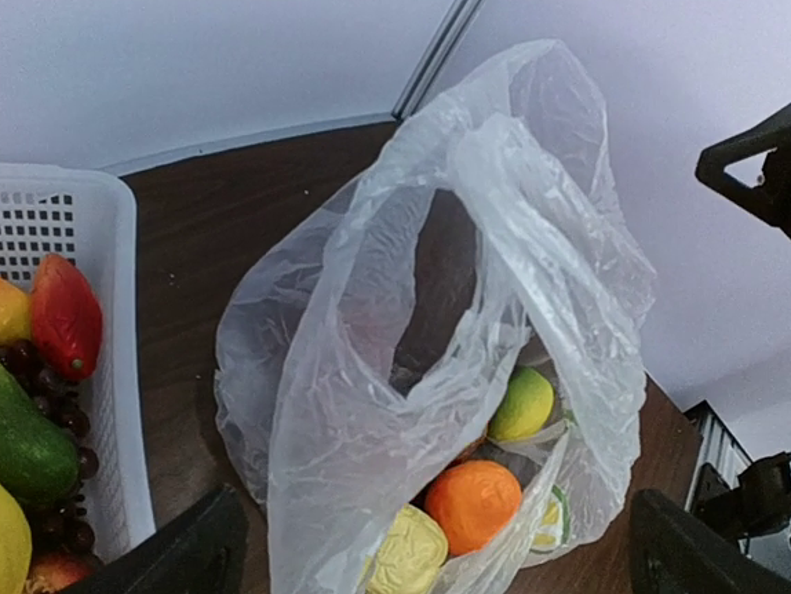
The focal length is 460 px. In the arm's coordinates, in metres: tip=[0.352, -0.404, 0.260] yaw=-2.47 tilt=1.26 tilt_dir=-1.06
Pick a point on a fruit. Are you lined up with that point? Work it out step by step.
Fruit: at (525, 407)
Where the gripper would land if lowered vertically: (376, 549)
Gap right in the image ≈ 0.182 m
Gap up in the image ≈ 0.172 m
Image right, in the arm's axes = (cos(yaw), sin(yaw)) = (cos(-2.47), sin(-2.47)) = (-0.783, -0.622)
Image up, in the arm's axes = (-sin(yaw), cos(yaw)) = (0.622, -0.783)
Move = gap right × image right + gap up × image up = 0.182 × (-0.783, -0.622) + 0.172 × (0.622, -0.783) = (-0.036, -0.248) m
Target = tip + move = (0.352, -0.404) + (-0.036, -0.248) = (0.316, -0.652) m
Length of the move = √((-0.036)² + (-0.248)²) = 0.251 m
Lined up (within 0.02 m)? 0.251 ≥ 0.02, so no
